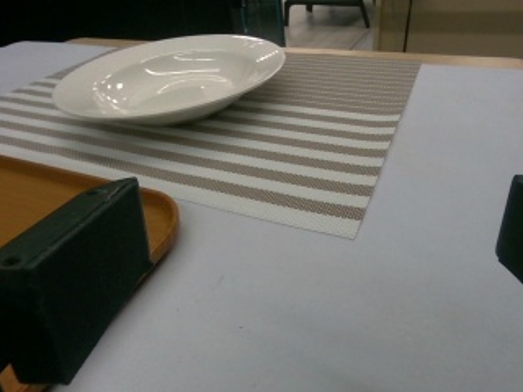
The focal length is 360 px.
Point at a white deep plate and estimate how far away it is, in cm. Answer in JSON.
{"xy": [164, 82], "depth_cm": 38.6}
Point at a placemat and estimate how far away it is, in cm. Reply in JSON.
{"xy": [277, 160], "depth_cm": 26.3}
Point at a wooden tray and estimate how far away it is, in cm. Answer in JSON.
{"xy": [7, 190], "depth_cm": 25.1}
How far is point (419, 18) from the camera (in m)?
1.33
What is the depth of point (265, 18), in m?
1.91
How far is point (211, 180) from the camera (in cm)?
25.1
